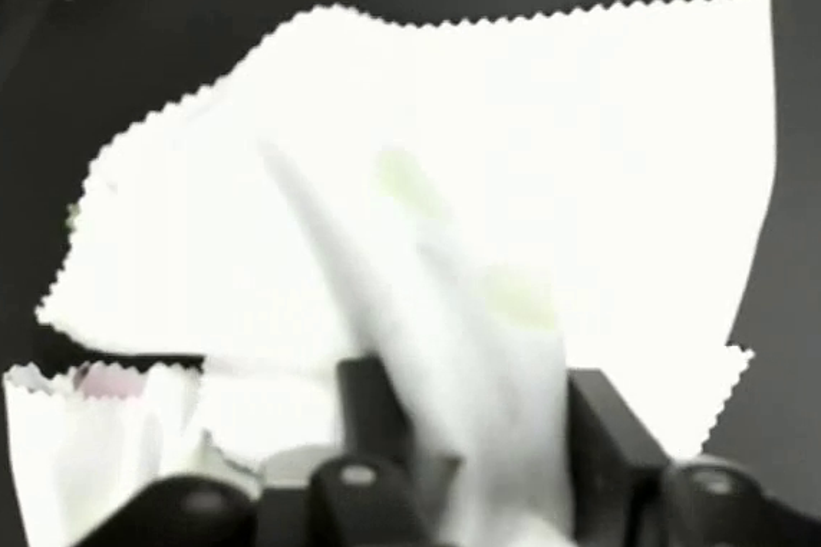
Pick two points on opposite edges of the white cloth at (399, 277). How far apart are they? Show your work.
Actual size ≈ 12.2 cm
Edge pixels: (74, 218), (726, 338)
Size in the image = √((726 − 74)² + (338 − 218)²) = 663 px
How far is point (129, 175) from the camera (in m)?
0.190
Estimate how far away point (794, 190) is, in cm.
19.6
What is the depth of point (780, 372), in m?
0.209
